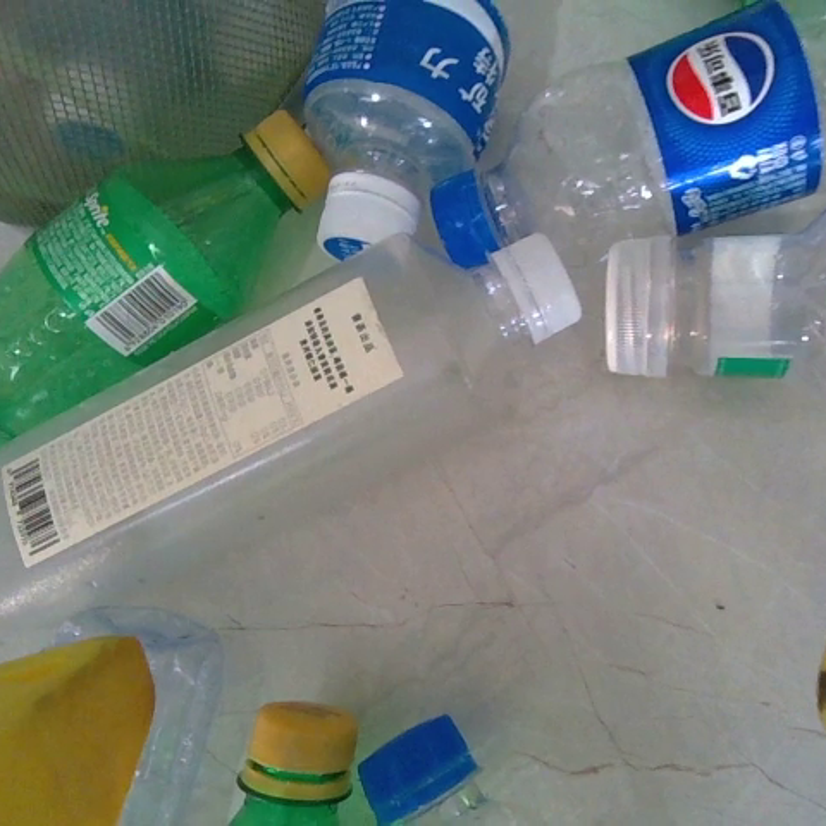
Input: If the Pepsi bottle at <780, 102> is struck on the side facing toward the green bottle at <295, 778>, which way does it get knocked from the camera's view, right or left?
Output: Right.
Input: Coming at the Pepsi bottle at <780, 102> from the same side as the green bottle at <295, 778>: is that the right or left in the camera image?
Output: Left.
Input: Which of the green bottle at <295, 778> or the Pepsi bottle at <780, 102> sits with a smaller gap to the image's upper border?
Output: The Pepsi bottle.
